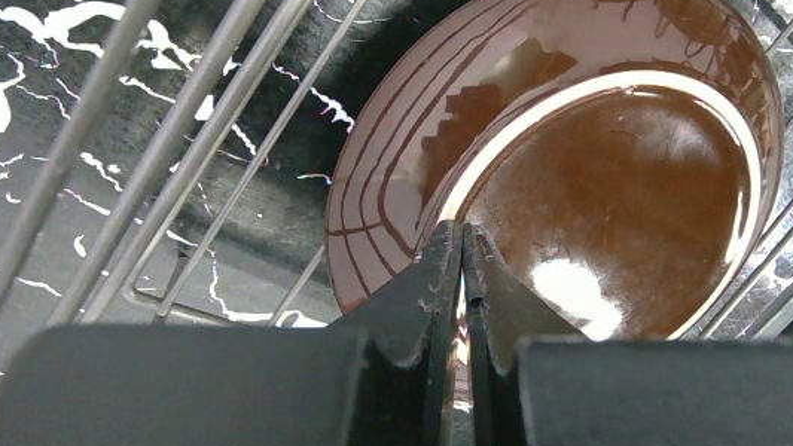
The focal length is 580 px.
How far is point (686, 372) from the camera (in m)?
0.033
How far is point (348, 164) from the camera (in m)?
0.157
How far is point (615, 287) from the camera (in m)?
0.175
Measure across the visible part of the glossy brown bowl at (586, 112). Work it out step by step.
Real size: about 13.0 cm
Edge pixels: (357, 120), (778, 170)
Size in pixels = sqrt((778 - 357)^2 + (170 - 120)^2) = 424 px
